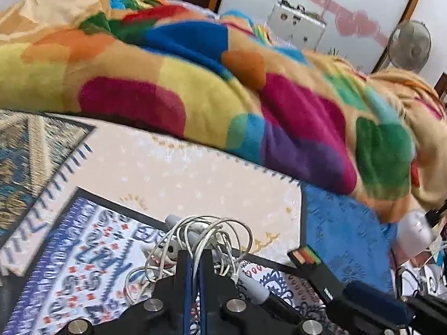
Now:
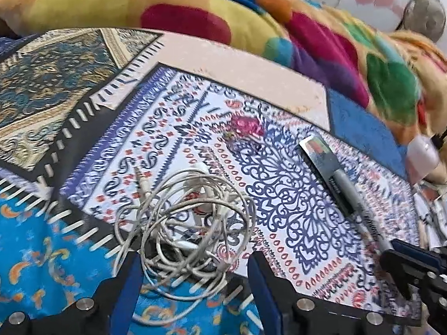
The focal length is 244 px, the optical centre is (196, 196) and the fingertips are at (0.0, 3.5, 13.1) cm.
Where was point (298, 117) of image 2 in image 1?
[257, 258]
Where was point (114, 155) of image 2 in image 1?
out of view
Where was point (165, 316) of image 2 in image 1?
out of view
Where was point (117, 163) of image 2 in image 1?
out of view
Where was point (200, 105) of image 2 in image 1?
[119, 269]
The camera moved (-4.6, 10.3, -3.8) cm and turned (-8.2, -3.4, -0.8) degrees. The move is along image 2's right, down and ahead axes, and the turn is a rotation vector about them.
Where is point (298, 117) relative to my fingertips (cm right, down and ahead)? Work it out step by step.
In image 1: (257, 258)
Lens distortion: too large to triangulate
Estimated depth: about 22.0 cm
Right of the camera: about 10.3 cm
Down from the camera: about -8.0 cm
From the fingertips = (right, down, depth) - fingertips = (10.3, -8.0, 22.0) - (0.0, 3.5, 13.1) = (10.3, -11.5, 8.9) cm
Between the fingers? no
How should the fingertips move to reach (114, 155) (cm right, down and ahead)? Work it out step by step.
In image 1: out of view, so can't triangulate
Estimated depth: about 15.8 cm
Right of the camera: about -5.6 cm
Down from the camera: about -2.8 cm
From the fingertips = (right, down, depth) - fingertips = (-5.6, -2.8, 15.8) - (0.0, 3.5, 13.1) = (-5.6, -6.3, 2.7) cm
Between the fingers? no
